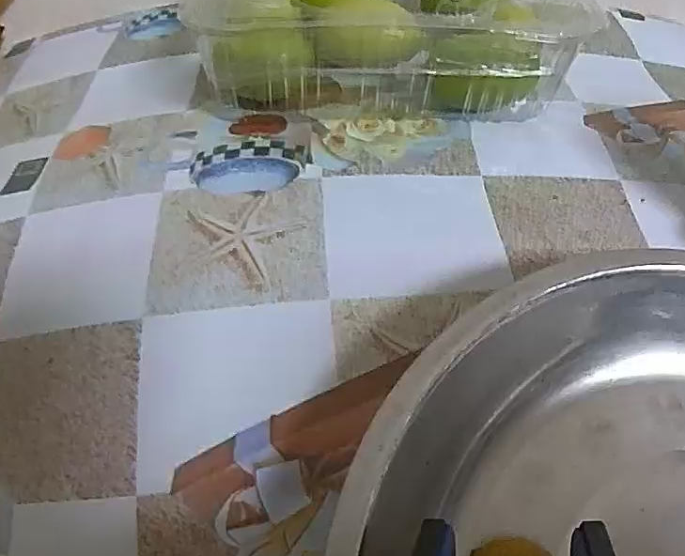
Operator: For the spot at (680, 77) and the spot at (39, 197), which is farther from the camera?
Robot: spot at (680, 77)
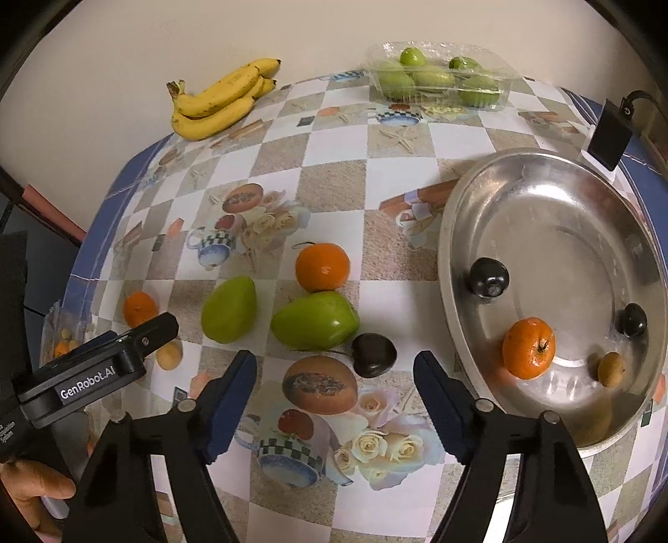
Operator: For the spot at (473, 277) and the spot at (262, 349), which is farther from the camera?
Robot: spot at (262, 349)
